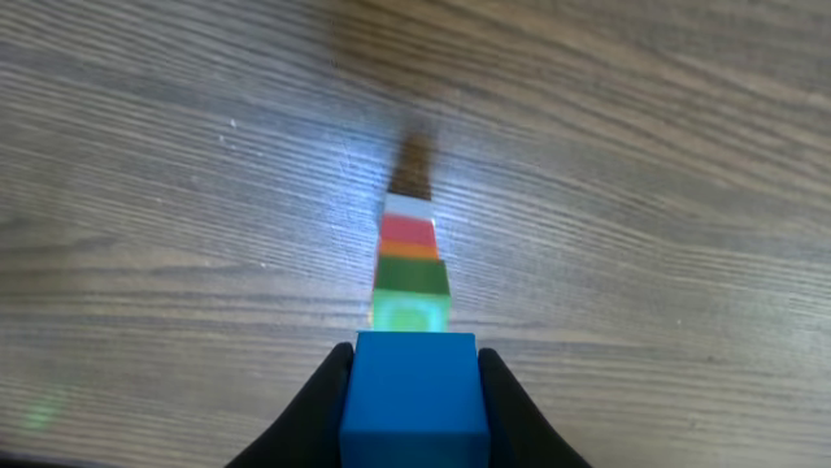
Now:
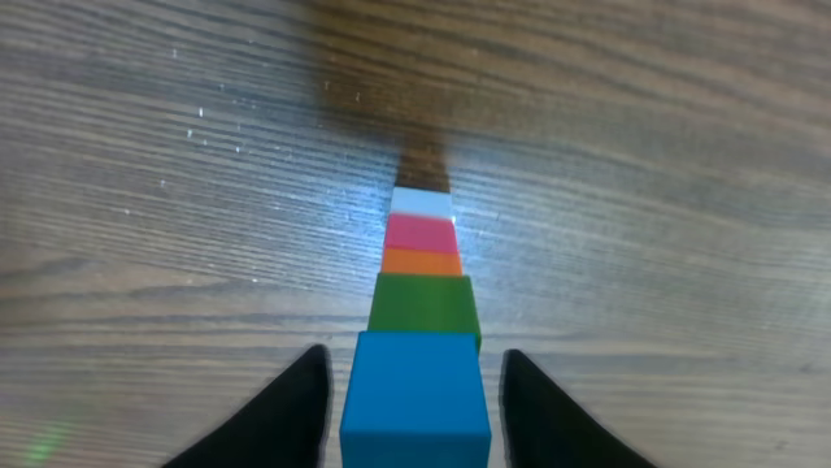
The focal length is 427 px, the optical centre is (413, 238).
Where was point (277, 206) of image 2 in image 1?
[288, 202]
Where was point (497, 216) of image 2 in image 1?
[468, 221]
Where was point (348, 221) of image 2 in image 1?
[346, 219]
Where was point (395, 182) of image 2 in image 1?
[387, 189]
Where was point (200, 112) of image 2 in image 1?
[232, 122]
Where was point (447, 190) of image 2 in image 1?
[429, 198]
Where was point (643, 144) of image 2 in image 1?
[584, 171]
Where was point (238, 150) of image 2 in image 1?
[260, 155]
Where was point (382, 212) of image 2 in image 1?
[374, 213]
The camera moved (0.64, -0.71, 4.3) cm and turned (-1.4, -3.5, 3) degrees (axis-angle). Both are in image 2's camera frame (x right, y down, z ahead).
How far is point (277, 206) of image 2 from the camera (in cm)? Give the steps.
Match in image 1: (288, 202)
Lens distortion: small
With the camera's turn undone = (288, 202) rotated by (1.4, 3.5, -3) degrees = (314, 198)
Parallax in x = 314 - 277 = 37 px
Pixels from centre = 314 - 413 = -99 px
Depth = (focal length * move right - pixels from centre * move ahead) / parallax = (427 * 0.64 - (-99) * 4.3) / 37 = (273.28 - (-425.7)) / 37 = 698.98 / 37 = 18.9 cm
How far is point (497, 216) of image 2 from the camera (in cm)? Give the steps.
Match in image 1: (468, 221)
Lens distortion: small
With the camera's turn undone = (468, 221) rotated by (1.4, 3.5, -3) degrees = (494, 207)
Parallax in y = 207 - 216 = -9 px, too small to triangulate
Depth: about 19.3 cm
